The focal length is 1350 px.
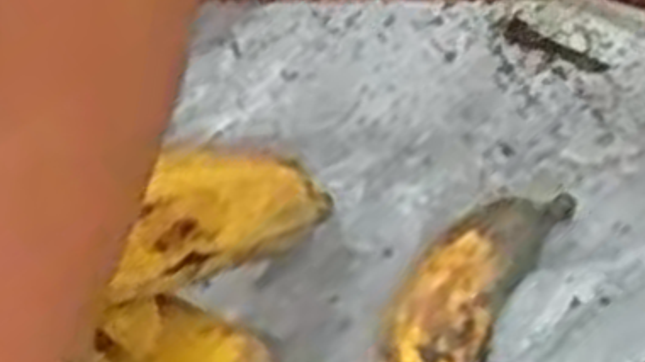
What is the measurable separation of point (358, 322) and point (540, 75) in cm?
13.3

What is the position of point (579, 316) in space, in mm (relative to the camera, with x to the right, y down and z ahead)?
(88, 46, 454)

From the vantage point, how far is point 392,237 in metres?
0.471

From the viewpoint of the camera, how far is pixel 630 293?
1.488ft

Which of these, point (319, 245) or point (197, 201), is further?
point (319, 245)

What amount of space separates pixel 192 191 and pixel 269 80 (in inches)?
4.89

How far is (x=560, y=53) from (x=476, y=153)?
62 mm

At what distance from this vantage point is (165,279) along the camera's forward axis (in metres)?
0.409

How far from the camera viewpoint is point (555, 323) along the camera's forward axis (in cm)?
45.5

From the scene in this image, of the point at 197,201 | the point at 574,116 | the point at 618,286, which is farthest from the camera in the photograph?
the point at 574,116

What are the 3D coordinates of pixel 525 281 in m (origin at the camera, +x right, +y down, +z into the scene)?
(0.070, 0.035, 0.461)

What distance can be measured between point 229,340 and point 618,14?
22.1 cm

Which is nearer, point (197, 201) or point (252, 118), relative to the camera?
point (197, 201)

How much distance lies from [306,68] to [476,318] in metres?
0.144

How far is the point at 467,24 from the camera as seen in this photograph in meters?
0.538

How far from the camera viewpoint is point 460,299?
1.414 ft

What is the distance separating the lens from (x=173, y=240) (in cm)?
40.6

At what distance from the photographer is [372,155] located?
0.498m

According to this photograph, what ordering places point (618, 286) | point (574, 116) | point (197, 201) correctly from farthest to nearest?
point (574, 116) → point (618, 286) → point (197, 201)

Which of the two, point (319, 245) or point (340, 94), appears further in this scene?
point (340, 94)

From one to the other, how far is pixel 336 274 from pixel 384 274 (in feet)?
0.053

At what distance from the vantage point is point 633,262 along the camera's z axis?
0.462 m

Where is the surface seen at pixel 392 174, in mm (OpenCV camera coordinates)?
(26, -2, 491)
